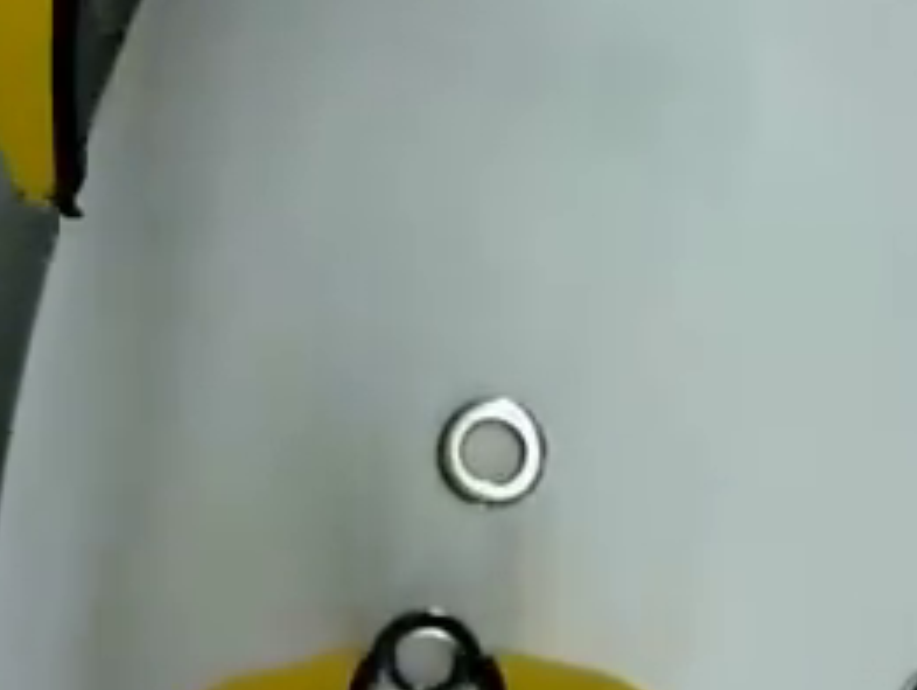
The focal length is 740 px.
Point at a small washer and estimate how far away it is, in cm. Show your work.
Position in the image: (495, 415)
Edge pixels: (439, 450), (544, 450)
Apparent span = 544 − 439 = 105 px
Actual span ≈ 1.9 cm
Depth = focal length × actual span ÷ apparent span = 740 × 1.9 ÷ 105 = 13.4 cm
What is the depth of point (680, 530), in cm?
12.7
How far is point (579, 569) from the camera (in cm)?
12.7
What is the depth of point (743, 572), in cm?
12.5
